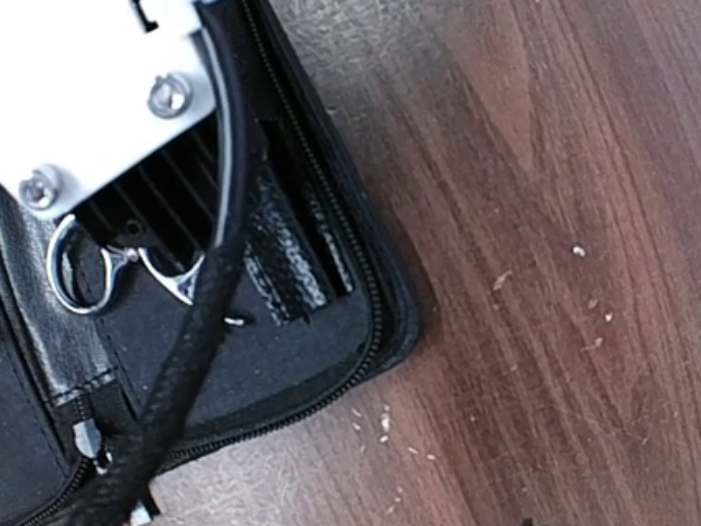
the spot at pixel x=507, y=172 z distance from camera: 15.7 centimeters.
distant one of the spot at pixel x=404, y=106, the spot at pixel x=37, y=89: The spot at pixel x=404, y=106.
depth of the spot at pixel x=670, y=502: 14.8 centimeters.
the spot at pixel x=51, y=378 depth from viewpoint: 16.1 centimeters.
